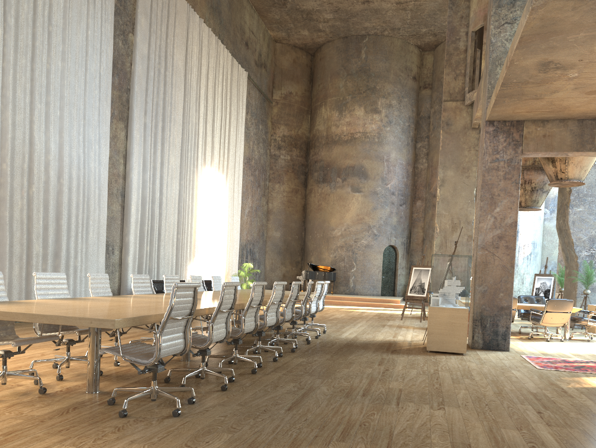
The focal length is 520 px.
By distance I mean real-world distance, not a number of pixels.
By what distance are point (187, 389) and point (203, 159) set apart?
13179 mm

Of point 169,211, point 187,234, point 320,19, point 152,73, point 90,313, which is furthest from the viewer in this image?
point 320,19

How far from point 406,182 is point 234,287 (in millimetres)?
19647

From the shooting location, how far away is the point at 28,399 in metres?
4.11

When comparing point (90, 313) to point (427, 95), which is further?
point (427, 95)

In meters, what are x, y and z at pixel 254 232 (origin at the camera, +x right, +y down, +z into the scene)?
(-1.87, 0.35, 22.31)

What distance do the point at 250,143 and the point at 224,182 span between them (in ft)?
12.5

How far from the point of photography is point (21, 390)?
437 cm

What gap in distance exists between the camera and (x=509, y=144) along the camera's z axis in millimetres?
8928

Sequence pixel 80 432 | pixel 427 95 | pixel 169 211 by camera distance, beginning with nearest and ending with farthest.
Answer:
pixel 80 432 < pixel 169 211 < pixel 427 95

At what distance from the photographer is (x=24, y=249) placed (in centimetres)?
926

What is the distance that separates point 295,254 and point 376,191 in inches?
191

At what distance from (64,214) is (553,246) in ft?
65.7

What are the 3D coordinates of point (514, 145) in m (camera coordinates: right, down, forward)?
(3.60, -1.29, 8.90)

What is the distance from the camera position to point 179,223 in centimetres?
1518

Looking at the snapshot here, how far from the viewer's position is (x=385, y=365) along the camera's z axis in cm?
659

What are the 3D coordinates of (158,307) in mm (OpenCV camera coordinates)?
(-1286, 766, 4750)

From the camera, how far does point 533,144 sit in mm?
8831

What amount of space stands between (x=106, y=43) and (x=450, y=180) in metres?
9.93

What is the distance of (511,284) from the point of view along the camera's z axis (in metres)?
8.66

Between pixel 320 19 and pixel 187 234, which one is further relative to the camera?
pixel 320 19

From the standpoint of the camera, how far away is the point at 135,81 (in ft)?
42.7
